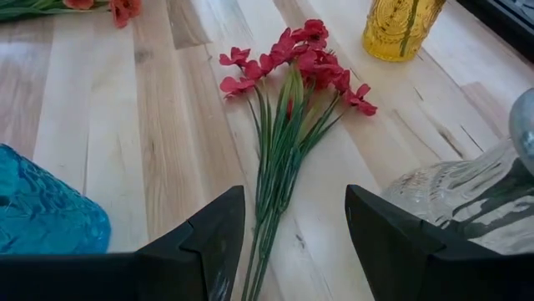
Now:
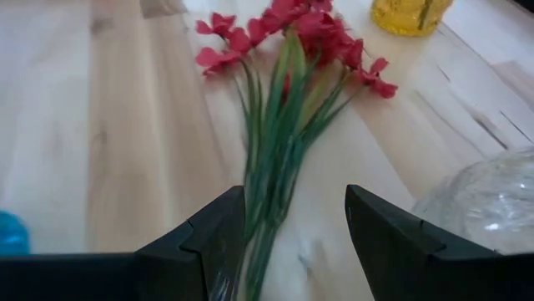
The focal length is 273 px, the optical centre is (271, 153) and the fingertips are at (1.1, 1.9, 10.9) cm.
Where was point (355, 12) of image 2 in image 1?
[349, 39]
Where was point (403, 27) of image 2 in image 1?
[387, 54]
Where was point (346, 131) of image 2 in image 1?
[335, 143]
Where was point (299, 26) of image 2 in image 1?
[299, 63]
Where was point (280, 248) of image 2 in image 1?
[282, 229]
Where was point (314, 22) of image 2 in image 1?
[310, 60]
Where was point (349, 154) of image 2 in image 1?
[336, 161]
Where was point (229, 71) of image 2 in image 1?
[245, 94]
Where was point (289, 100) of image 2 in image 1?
[291, 120]
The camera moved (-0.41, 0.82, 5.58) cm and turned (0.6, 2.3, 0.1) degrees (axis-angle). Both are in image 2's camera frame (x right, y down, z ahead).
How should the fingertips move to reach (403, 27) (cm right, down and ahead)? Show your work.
Match in image 1: (387, 54)
Lens distortion: small
Without the rotation = (387, 54) rotated by (-0.6, -2.3, -0.1) degrees = (374, 59)
Shift in y = 59 - 27 = 32 px
Pixels from centre = 59 - 153 = -94 px
Depth = (focal length × move down - pixels from centre × move ahead) / shift = (273 × 0.82 - (-94) × 5.58) / 32 = (223.86 - (-524.52)) / 32 = 748.38 / 32 = 23.4 cm
Right of the camera = (x - centre x) × depth / focal length = (403 - 271) × 23.4 / 273 = 11.3 cm
Down from the camera = (y - centre y) × depth / focal length = (27 - 153) × 23.4 / 273 = -10.8 cm
From the fingertips = (right, down, depth) - fingertips = (11.3, -10.8, 23.4) - (1.1, 1.9, 10.9) = (10.2, -12.7, 12.5) cm
Between the fingers? no
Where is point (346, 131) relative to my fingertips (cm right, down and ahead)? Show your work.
Match in image 1: (335, 143)
Lens distortion: small
Without the rotation = (335, 143) rotated by (-0.6, -2.3, -0.1) degrees = (324, 146)
Shift in x = 324 - 346 = -22 px
Pixels from centre = 324 - 271 = 53 px
Depth = (focal length × move right - pixels from centre × move ahead) / shift = (273 × (-0.41) - 53 × 5.58) / (-22) = (-111.93 - 295.74) / (-22) = -407.67 / (-22) = 18.5 cm
Right of the camera = (x - centre x) × depth / focal length = (346 - 271) × 18.5 / 273 = 5.1 cm
Down from the camera = (y - centre y) × depth / focal length = (131 - 153) × 18.5 / 273 = -1.5 cm
From the fingertips = (right, down, depth) - fingertips = (5.1, -1.5, 18.5) - (1.1, 1.9, 10.9) = (4.0, -3.4, 7.6) cm
Between the fingers? no
